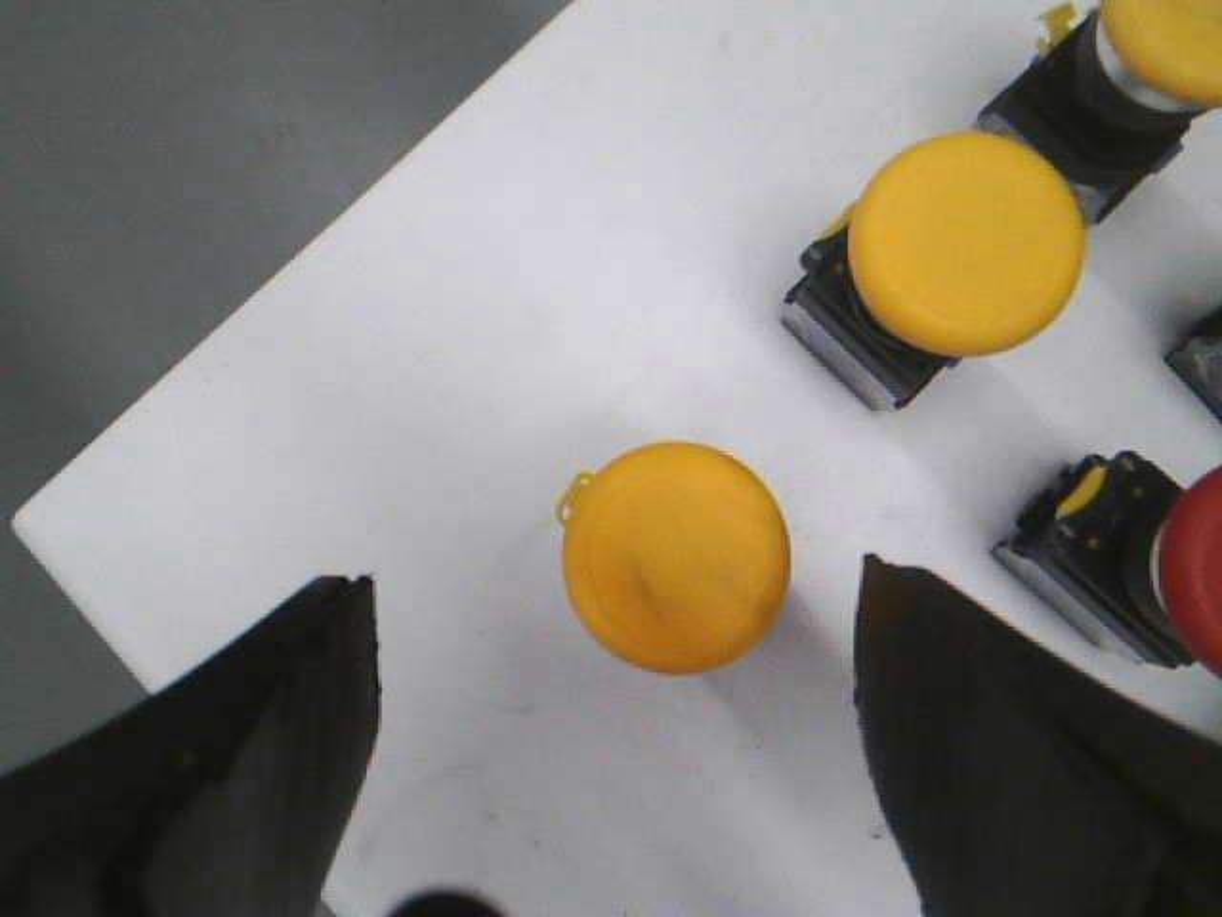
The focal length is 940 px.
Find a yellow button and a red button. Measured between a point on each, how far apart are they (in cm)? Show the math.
Yellow button: pixel (965, 230), depth ≈ 16.0 cm
Red button: pixel (1190, 558), depth ≈ 15.5 cm
Offset across the image ≈ 6.5 cm
Depth offset = 16.0 − 15.5 = 0.5 cm
Total distance = √(offset across the image² + depth offset²) = √(6.5² + 0.5²) = 6.5 cm
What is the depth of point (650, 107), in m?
0.24
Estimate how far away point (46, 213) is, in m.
1.08
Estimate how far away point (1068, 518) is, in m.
0.19
